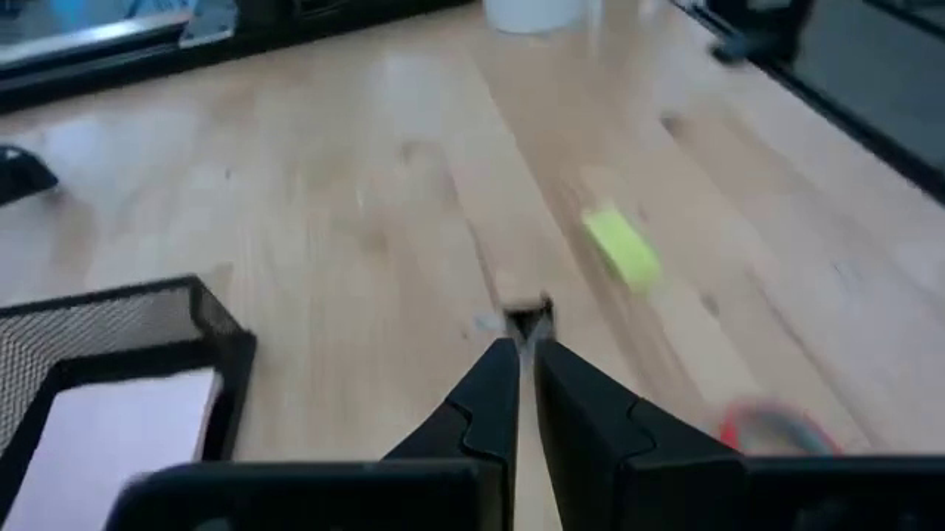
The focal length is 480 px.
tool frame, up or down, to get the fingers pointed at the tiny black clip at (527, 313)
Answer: Down.
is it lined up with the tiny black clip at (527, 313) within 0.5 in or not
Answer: No.
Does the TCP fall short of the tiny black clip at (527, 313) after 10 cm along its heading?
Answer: No.
